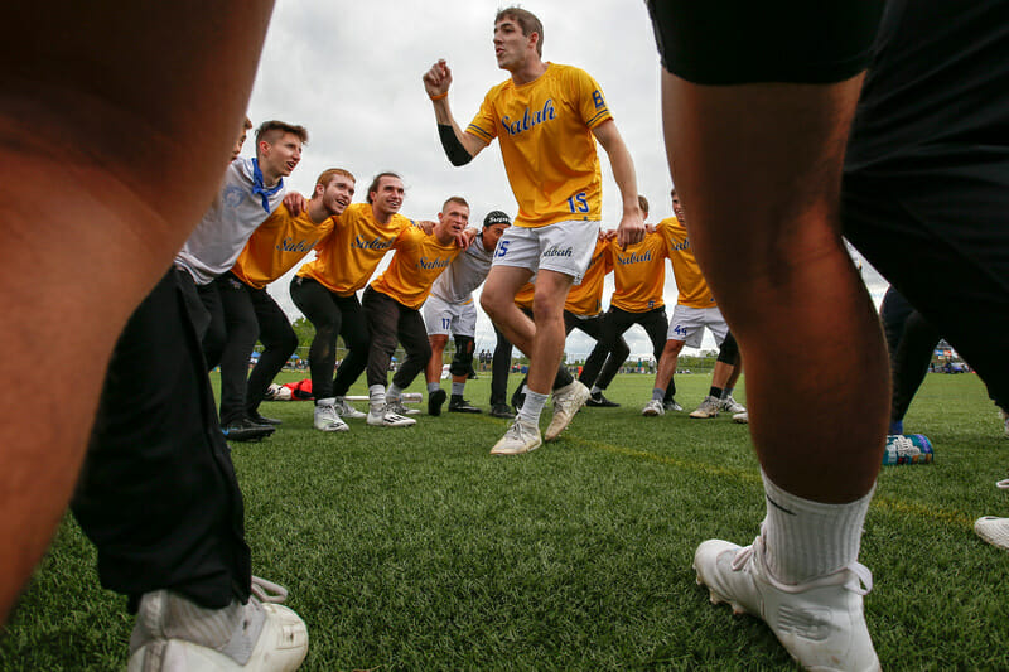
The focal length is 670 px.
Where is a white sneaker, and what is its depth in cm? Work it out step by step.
Position in the image: (566, 407)
Edges: (546, 440), (580, 382)
Apparent span = √((580 - 546)² + (440 - 382)²) = 67 px
True span ≈ 26.2 cm
Distance = focal length × true span / apparent span = 670 × 26.2 / 67 = 262.0 cm
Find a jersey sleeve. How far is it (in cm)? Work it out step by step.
Position in the image: (590, 98)
Edges: (575, 68), (599, 124)
Apparent span = √((599 - 575)² + (124 - 68)²) = 61 px
True span ≈ 20.4 cm
Distance = focal length × true span / apparent span = 670 × 20.4 / 61 = 224.1 cm
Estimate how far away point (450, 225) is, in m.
3.739
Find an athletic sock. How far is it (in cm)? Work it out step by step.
Position in the image: (810, 533)
Edges: (762, 536), (860, 531)
Apparent span = √((860 - 762)² + (536 - 531)²) = 98 px
True span ≈ 10.0 cm
Distance = focal length × true span / apparent span = 670 × 10.0 / 98 = 68.4 cm
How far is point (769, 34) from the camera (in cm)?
46.4
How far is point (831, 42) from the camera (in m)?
0.466
